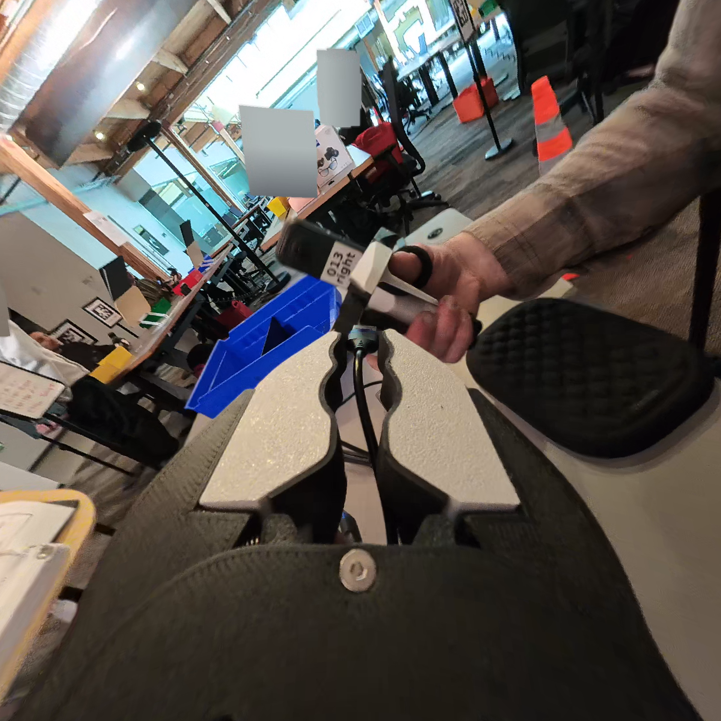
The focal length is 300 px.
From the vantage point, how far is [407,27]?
16.209 feet

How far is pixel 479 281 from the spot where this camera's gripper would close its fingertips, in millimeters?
185

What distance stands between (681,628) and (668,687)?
0.20 m

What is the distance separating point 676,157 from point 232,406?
1.286 feet

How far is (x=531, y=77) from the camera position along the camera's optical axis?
1995mm

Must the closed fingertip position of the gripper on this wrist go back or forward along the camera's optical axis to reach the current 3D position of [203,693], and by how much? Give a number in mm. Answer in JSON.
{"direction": "back", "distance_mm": 105}

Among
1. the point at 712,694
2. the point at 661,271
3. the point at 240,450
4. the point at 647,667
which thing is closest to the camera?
the point at 647,667

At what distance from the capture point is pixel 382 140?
207.9cm

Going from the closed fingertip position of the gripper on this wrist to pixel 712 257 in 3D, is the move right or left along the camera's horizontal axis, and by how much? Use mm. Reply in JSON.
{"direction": "right", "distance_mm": 662}

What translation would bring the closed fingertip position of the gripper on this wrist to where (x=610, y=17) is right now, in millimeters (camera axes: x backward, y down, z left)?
(-1415, -1754, -1286)

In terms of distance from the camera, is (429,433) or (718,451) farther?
(718,451)

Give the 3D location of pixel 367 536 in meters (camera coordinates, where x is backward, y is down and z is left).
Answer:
(-0.297, 0.172, -0.007)

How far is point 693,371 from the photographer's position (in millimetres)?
216

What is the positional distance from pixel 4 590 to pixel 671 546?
0.48m

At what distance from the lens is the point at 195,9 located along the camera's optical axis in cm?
454.2

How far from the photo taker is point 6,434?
415.5cm

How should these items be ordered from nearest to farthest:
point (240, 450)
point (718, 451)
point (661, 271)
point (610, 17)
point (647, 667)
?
point (647, 667)
point (240, 450)
point (718, 451)
point (661, 271)
point (610, 17)

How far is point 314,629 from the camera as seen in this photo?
4.3 cm

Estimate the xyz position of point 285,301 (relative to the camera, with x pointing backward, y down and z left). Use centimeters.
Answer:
(-63.7, -12.4, 15.9)

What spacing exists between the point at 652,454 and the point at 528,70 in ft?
9.24

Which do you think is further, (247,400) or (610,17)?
(610,17)

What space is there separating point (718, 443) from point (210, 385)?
0.66m

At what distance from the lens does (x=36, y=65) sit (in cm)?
256.7

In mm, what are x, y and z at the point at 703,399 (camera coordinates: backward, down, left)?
(-210, 27, -238)

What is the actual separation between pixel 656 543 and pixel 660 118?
0.33m

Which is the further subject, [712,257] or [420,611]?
[712,257]

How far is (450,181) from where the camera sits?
2841 mm
